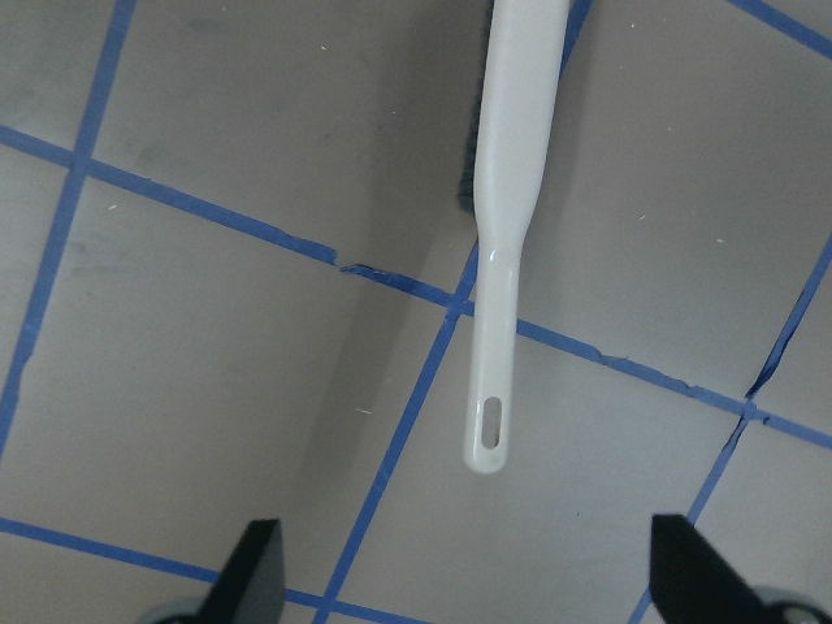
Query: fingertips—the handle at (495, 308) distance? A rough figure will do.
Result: 18 centimetres
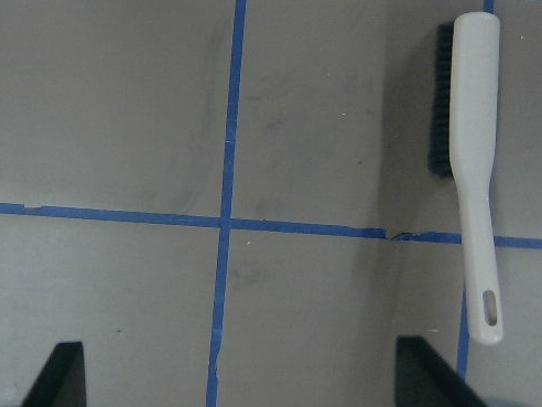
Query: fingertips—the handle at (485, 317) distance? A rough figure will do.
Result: 33 centimetres
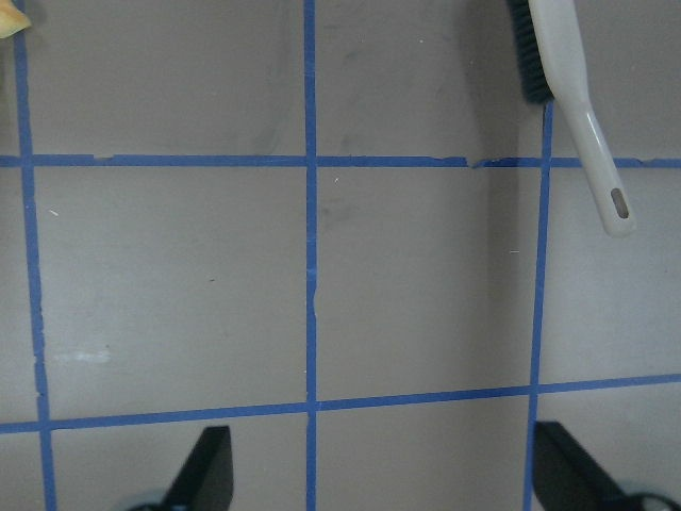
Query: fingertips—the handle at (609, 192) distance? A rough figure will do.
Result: 36 centimetres
